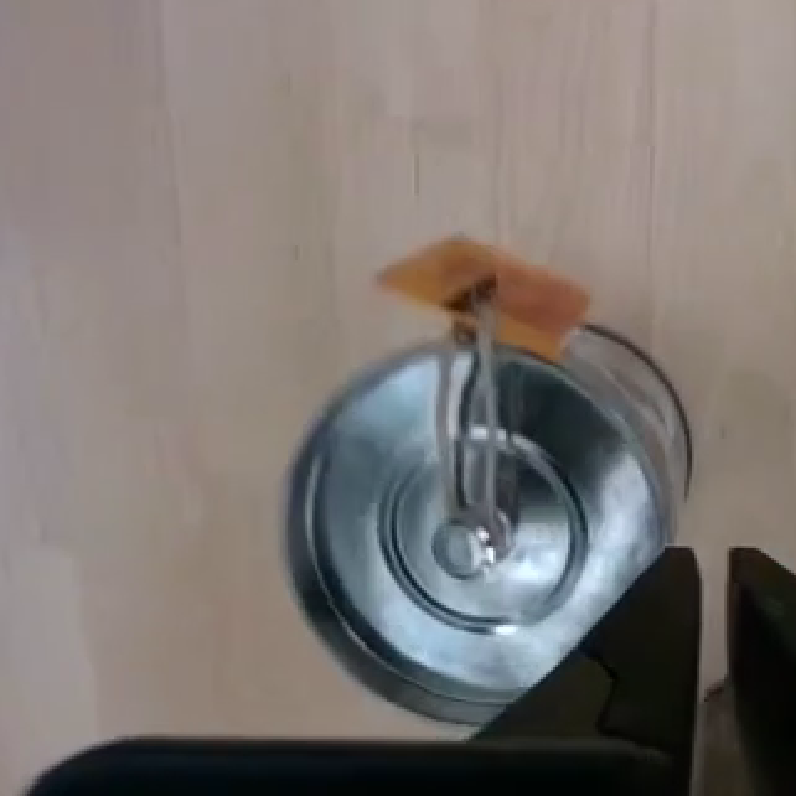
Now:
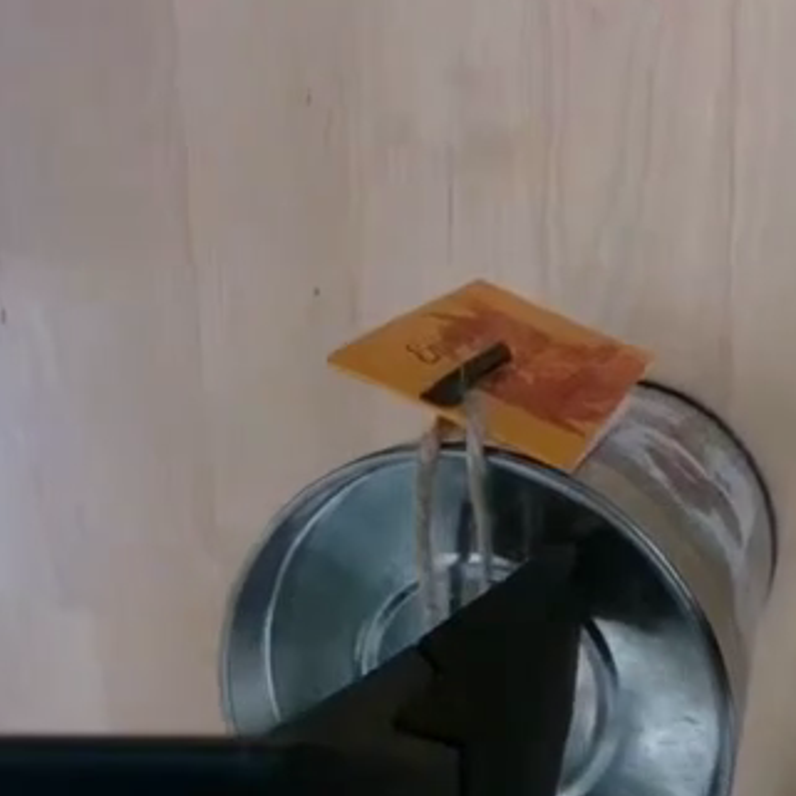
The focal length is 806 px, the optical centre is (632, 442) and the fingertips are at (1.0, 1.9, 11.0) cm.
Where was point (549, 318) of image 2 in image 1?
[515, 260]
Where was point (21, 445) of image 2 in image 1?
[8, 403]
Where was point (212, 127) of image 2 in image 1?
[199, 109]
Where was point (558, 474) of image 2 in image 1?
[549, 363]
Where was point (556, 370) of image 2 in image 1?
[530, 295]
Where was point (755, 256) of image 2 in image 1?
[670, 221]
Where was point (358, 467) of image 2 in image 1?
[387, 363]
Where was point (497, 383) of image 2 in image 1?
[490, 300]
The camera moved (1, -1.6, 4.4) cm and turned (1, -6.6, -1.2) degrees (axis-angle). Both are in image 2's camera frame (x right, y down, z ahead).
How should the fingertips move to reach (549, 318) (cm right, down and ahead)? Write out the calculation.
In image 1: (515, 260)
Lens distortion: small
Corrected for the turn = (515, 260) rotated by (-1, 6.6, 1.2) degrees = (613, 275)
Shift in x = 613 − 549 = 64 px
Pixels from centre = 613 − 632 = -19 px
Depth = (focal length × move right − pixels from centre × move ahead) / shift = (806 × 1 − (-19) × 4.4) / 64 = (806 − (-83.6)) / 64 = 889.6 / 64 = 13.9 cm
Right of the camera = (x − centre x) × depth / focal length = (549 − 632) × 13.9 / 806 = -1.4 cm
Down from the camera = (y − centre y) × depth / focal length = (318 − 442) × 13.9 / 806 = -2.1 cm
Offset = (right, down, depth) − fingertips = (-1.4, -2.1, 13.9) − (1.0, 1.9, 11.0) = (-2.4, -4.0, 2.9) cm
Is that point where the fingertips would close? no
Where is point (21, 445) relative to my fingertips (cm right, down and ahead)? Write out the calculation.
In image 1: (8, 403)
Lens distortion: small
Corrected for the turn = (8, 403) rotated by (-1, 6.6, 1.2) degrees = (146, 408)
Shift in x = 146 − 21 = 125 px
Pixels from centre = 146 − 632 = -486 px
Depth = (focal length × move right − pixels from centre × move ahead) / shift = (806 × 1 − (-486) × 4.4) / 125 = (806 − (-2138.4)) / 125 = 2944.4 / 125 = 23.6 cm
Right of the camera ≈ -18.2 cm
Down from the camera ≈ 0.1 cm
Offset = (right, down, depth) − fingertips = (-18.2, 0.1, 23.6) − (1.0, 1.9, 11.0) = (-19.2, -1.8, 12.6) cm
Is that point where the fingertips would close? no
